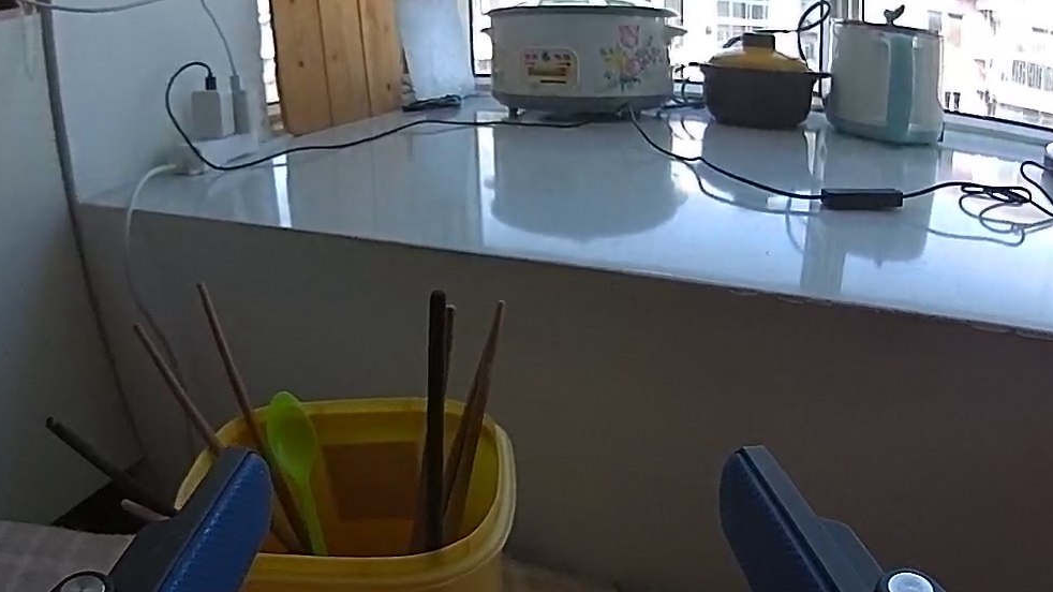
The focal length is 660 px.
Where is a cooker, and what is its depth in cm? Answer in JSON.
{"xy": [580, 60], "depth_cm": 78.8}
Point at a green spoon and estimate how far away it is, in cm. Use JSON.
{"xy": [299, 463], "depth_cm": 31.4}
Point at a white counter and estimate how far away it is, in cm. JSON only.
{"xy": [616, 196], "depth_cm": 49.1}
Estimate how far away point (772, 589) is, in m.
0.081
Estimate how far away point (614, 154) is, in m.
0.629
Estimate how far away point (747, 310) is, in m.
0.325
